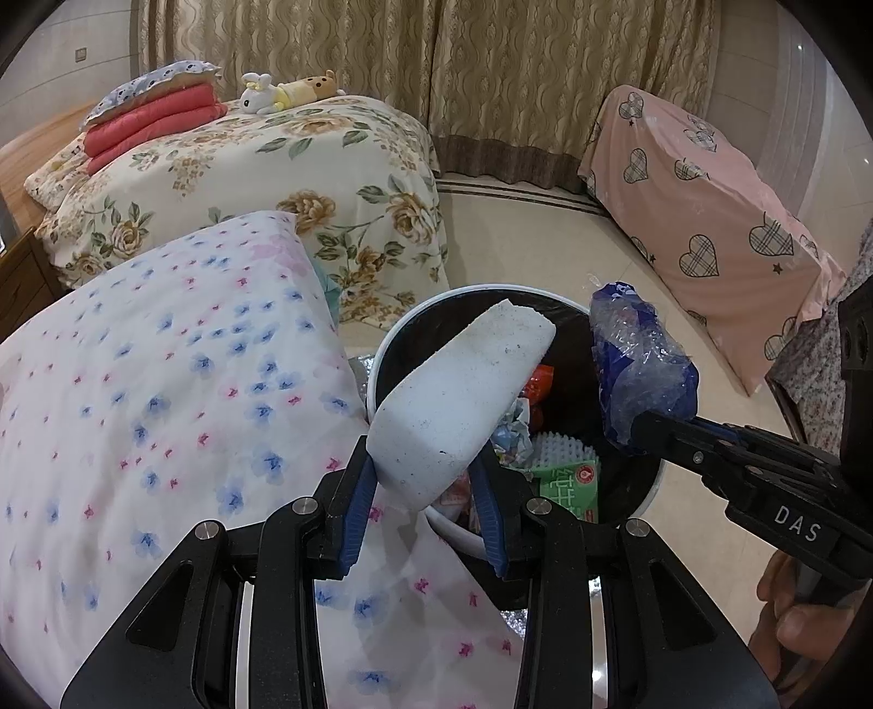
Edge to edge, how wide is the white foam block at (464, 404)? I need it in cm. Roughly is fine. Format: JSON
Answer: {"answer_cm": 3}
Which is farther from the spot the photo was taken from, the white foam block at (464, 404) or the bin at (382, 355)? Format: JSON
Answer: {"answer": "bin"}
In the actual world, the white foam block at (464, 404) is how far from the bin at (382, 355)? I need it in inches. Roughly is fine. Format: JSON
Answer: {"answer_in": 5}
